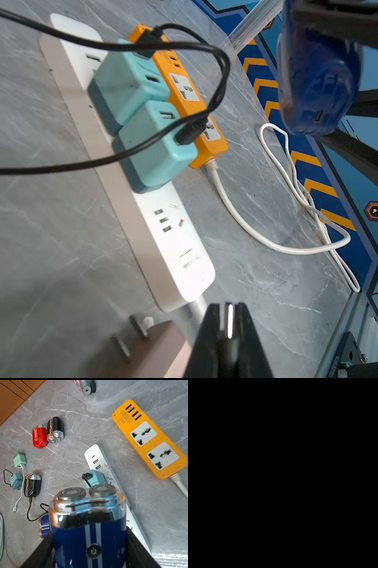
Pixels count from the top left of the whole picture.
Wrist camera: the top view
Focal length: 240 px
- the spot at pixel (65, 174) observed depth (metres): 0.17
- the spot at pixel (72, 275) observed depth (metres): 0.15
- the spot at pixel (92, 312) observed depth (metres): 0.15
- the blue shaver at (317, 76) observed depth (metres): 0.09
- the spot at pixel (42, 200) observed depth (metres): 0.16
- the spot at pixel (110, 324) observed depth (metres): 0.15
